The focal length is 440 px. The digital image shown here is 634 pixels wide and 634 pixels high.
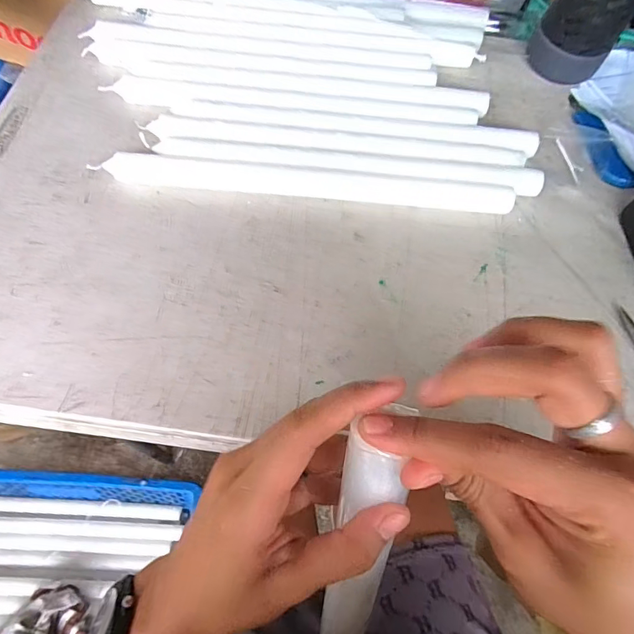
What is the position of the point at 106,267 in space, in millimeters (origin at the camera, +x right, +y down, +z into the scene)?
(-203, -48, 425)

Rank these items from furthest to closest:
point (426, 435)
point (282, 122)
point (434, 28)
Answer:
point (434, 28)
point (282, 122)
point (426, 435)

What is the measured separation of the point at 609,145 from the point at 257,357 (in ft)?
1.608

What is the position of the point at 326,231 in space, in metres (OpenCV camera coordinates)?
(0.010, -0.088, 0.459)

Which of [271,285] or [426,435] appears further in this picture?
[271,285]

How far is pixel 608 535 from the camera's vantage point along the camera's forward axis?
0.457 feet

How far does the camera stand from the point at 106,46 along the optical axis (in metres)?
0.544

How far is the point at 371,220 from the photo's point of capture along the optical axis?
467mm

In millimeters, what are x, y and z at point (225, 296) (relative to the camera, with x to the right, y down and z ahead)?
(-86, -20, 418)

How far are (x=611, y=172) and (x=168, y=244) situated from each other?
0.504 meters

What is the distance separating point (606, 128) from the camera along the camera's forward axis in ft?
1.770

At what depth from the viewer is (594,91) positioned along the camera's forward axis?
1.934 ft

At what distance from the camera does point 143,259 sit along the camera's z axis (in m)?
0.430

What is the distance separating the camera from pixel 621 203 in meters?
0.506

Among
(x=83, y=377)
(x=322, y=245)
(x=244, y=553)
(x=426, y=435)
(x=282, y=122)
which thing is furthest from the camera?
(x=282, y=122)

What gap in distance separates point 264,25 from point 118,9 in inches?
8.42

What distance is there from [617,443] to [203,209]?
1.364 ft

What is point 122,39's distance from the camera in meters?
0.540

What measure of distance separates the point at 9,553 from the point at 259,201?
94.7cm

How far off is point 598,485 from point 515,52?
0.655 m

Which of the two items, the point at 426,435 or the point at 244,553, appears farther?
the point at 244,553

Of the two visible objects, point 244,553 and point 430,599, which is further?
point 430,599

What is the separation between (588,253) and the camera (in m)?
0.470
